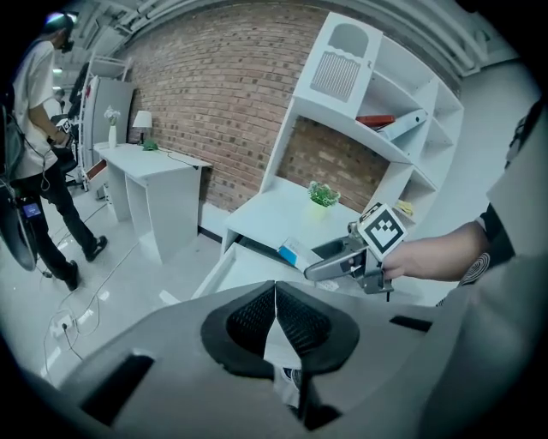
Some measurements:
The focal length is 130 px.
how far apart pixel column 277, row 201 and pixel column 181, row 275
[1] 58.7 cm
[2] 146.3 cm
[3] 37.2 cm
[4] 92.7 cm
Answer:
4
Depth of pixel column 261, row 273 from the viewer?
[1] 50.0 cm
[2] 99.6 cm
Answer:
1
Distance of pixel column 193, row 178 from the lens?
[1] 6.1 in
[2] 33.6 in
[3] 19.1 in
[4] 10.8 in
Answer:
2
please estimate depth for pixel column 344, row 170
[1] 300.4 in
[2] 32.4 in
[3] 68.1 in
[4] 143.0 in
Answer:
2
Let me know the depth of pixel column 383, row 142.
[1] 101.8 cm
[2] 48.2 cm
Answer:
2
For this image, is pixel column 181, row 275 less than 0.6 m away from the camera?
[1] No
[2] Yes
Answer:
1
